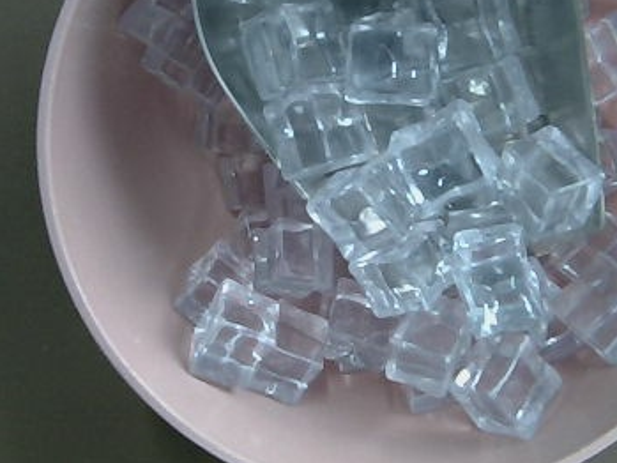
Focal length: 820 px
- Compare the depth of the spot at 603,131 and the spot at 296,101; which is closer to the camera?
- The spot at 296,101
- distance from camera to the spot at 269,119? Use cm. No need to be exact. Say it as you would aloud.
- Twenty-four centimetres
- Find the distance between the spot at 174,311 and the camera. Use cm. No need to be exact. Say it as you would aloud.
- Twenty-seven centimetres
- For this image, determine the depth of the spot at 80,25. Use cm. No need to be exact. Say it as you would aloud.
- Twenty-three centimetres
